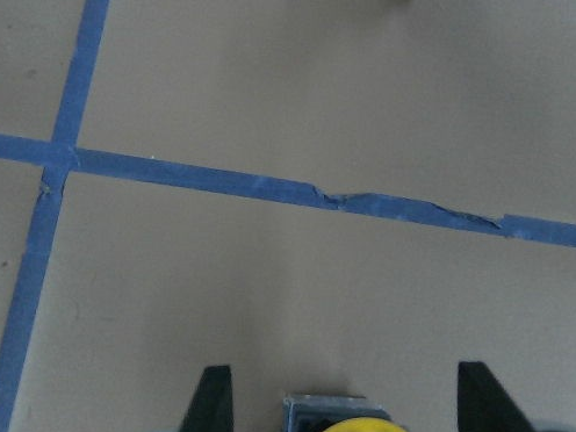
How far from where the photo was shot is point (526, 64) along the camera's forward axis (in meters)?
0.237

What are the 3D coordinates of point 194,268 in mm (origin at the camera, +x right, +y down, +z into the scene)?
(-37, 21, 215)

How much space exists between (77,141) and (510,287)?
0.188 m

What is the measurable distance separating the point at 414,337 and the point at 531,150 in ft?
0.318

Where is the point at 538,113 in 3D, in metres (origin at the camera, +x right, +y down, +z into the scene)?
(0.112, -0.046, 0.234)

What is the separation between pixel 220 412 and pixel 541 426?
5.73 inches

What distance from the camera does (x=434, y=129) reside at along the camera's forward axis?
230 millimetres

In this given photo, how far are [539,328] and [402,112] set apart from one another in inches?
4.19

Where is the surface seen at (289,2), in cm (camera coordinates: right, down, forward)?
(0.1, -9.5, 23.5)

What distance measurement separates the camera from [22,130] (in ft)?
0.721

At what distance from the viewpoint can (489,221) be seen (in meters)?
0.225

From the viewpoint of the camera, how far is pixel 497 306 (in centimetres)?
22.0

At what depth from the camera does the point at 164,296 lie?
0.213 meters

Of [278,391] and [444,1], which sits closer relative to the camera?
[278,391]

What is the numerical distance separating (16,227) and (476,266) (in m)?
0.185

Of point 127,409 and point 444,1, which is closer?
point 127,409

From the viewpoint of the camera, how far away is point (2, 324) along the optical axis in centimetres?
20.8

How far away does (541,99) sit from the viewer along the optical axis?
0.235 metres

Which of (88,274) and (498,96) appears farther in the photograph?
(498,96)

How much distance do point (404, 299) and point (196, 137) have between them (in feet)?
0.354

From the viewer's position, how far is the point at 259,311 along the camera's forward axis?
0.214 meters
